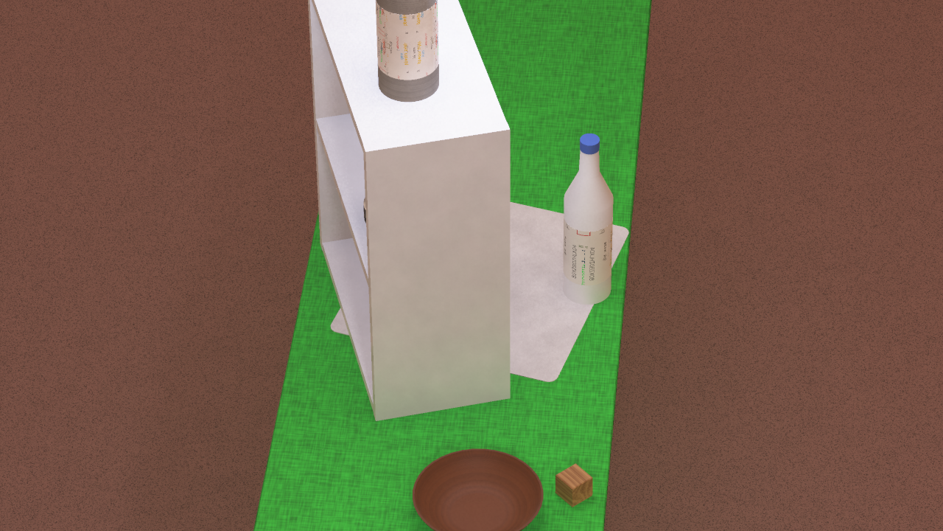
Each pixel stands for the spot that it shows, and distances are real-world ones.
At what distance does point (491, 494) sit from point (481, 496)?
0.016m

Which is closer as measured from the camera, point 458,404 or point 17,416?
point 458,404

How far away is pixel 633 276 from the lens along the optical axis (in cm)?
624.5

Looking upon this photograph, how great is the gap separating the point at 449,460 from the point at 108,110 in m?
2.035

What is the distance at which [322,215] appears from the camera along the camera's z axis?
5201mm

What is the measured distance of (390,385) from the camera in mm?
4907

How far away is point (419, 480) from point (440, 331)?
0.228m

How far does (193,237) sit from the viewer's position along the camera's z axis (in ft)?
20.817

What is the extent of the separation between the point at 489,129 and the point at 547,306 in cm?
56.9

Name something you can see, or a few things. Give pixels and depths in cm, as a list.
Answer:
- bottle [588, 229]: 504.3 cm

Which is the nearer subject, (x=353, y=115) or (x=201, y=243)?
(x=353, y=115)

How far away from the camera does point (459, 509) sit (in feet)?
15.746

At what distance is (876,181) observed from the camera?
6.455m

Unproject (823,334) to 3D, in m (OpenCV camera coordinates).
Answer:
(0.657, 0.129, 6.117)

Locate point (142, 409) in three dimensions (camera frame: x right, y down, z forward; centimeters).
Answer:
(-60.0, 26.3, 597.8)

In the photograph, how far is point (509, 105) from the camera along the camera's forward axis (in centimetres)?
553.0

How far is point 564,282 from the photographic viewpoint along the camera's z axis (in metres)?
5.146
